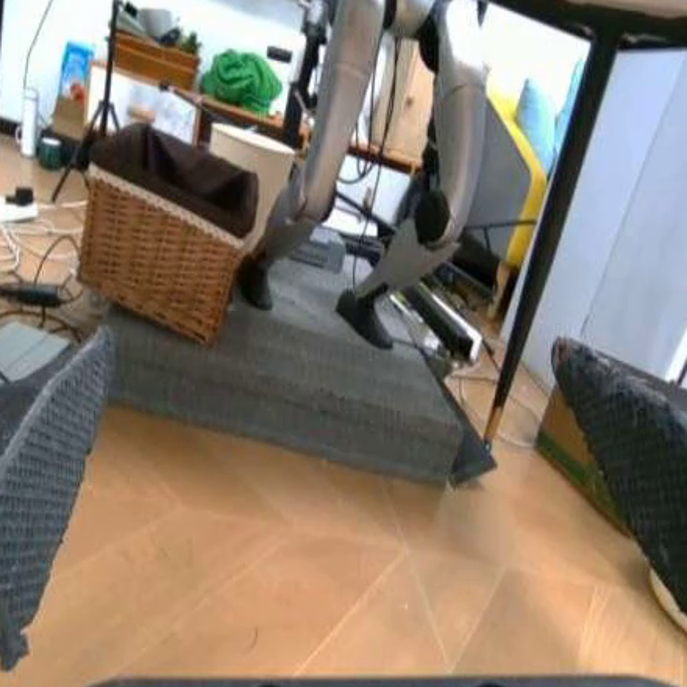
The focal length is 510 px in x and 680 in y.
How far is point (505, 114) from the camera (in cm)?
242.3
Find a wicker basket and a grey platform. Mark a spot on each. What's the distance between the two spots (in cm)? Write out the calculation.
Wicker basket: at (155, 258), depth: about 98.0 cm
Grey platform: at (288, 378), depth: about 101.7 cm
Difference across the image: about 31.3 cm
Depth difference = 101.7 - 98.0 = 3.7 cm
Total distance = sqrt(difference across the image^2 + depth difference^2) = sqrt(31.3^2 + 3.7^2) = 31.5 cm
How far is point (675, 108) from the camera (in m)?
1.409
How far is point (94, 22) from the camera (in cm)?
240.3
